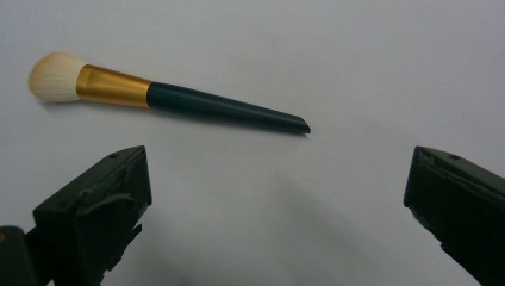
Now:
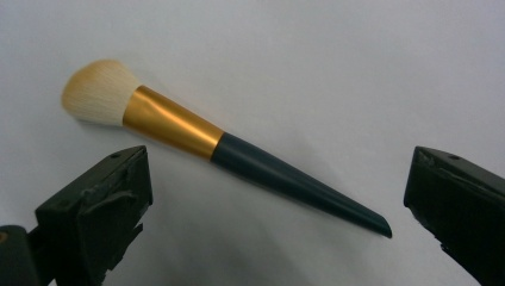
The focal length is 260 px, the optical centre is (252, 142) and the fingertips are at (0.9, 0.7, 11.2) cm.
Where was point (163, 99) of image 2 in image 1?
[104, 69]
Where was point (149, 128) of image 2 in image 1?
[98, 91]
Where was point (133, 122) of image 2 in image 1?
[85, 90]
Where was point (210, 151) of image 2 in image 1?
[144, 95]
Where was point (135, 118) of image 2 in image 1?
[86, 87]
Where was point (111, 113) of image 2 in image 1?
[66, 89]
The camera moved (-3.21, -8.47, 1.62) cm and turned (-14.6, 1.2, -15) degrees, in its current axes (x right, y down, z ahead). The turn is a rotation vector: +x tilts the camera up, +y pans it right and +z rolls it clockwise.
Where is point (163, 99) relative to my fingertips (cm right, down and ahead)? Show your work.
In image 1: (104, 69)
Lens distortion: small
Without the rotation = (104, 69) rotated by (14.6, -1.2, 15) degrees = (113, -55)
Parallax in y = -55 - 99 = -154 px
Pixels from centre = -55 - 142 = -197 px
Depth = (focal length * move down - pixels from centre * move ahead) / parallax = (260 * (-8.47) - (-197) * 1.62) / (-154) = (-2202.2 - (-319.14)) / (-154) = -1883.06 / (-154) = 12.2 cm
Right of the camera = (x - centre x) * depth / focal length = (163 - 252) * 12.2 / 260 = -4.2 cm
Down from the camera = (y - centre y) * depth / focal length = (99 - 142) * 12.2 / 260 = -2.0 cm
Offset = (right, down, depth) - fingertips = (-4.2, -2.0, 12.2) - (0.9, 0.7, 11.2) = (-5.1, -2.7, 1.0) cm
If I closed now, would that point be between the fingertips? no
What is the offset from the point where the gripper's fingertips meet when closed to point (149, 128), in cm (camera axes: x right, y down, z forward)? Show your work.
In image 1: (98, 91)
Lens distortion: small
Without the rotation = (98, 91) rotated by (14.6, -1.2, 15) degrees = (103, -29)
Parallax in y = -29 - 128 = -157 px
Pixels from centre = -29 - 142 = -171 px
Depth = (focal length * move down - pixels from centre * move ahead) / parallax = (260 * (-8.47) - (-171) * 1.62) / (-157) = (-2202.2 - (-277.02)) / (-157) = -1925.18 / (-157) = 12.3 cm
Right of the camera = (x - centre x) * depth / focal length = (149 - 252) * 12.3 / 260 = -4.9 cm
Down from the camera = (y - centre y) * depth / focal length = (128 - 142) * 12.3 / 260 = -0.7 cm
Offset = (right, down, depth) - fingertips = (-4.9, -0.7, 12.3) - (0.9, 0.7, 11.2) = (-5.8, -1.4, 1.1) cm
If I closed now, would that point be between the fingertips? no
